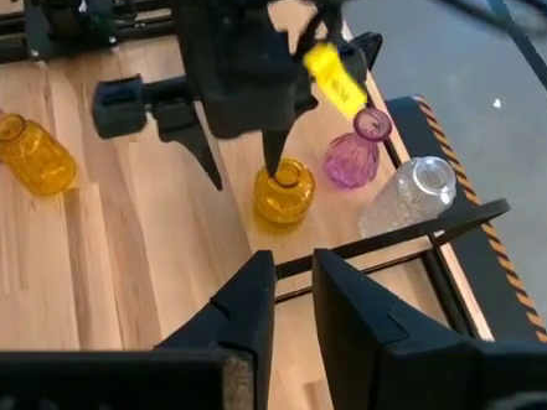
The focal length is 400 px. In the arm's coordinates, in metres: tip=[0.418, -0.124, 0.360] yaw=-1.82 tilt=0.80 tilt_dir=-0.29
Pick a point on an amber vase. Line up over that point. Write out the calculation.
Amber vase: pixel (283, 191)
Spot straight below the gripper: (253, 356)
Error right in the image ≈ 0.022 m
Error up in the image ≈ 0.136 m
Image right, in the arm's axes = (cos(yaw), sin(yaw)) = (cos(-1.82), sin(-1.82)) = (-0.247, -0.969)
Image up, in the arm's axes = (-sin(yaw), cos(yaw)) = (0.969, -0.247)
Move = error right · image right + error up · image up = 0.022 · (-0.247, -0.969) + 0.136 · (0.969, -0.247) = (0.126, -0.055) m
Goal = tip + move = (0.418, -0.124) + (0.126, -0.055) = (0.544, -0.179) m
Distance to move = √(0.126² + (-0.055)²) = 0.137 m
Lined up already (within 0.02 m)? 0.137 ≥ 0.02, so no
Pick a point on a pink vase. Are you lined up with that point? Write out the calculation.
Pink vase: pixel (350, 157)
Spot straight below the gripper: (253, 356)
Error right in the image ≈ 0.096 m
Error up in the image ≈ 0.186 m
Image right, in the arm's axes = (cos(yaw), sin(yaw)) = (cos(-1.82), sin(-1.82)) = (-0.247, -0.969)
Image up, in the arm's axes = (-sin(yaw), cos(yaw)) = (0.969, -0.247)
Move = error right · image right + error up · image up = 0.096 · (-0.247, -0.969) + 0.186 · (0.969, -0.247) = (0.157, -0.139) m
Goal = tip + move = (0.418, -0.124) + (0.157, -0.139) = (0.575, -0.263) m
Distance to move = √(0.157² + (-0.139)²) = 0.210 m
Lined up (within 0.02 m)? 0.210 ≥ 0.02, so no
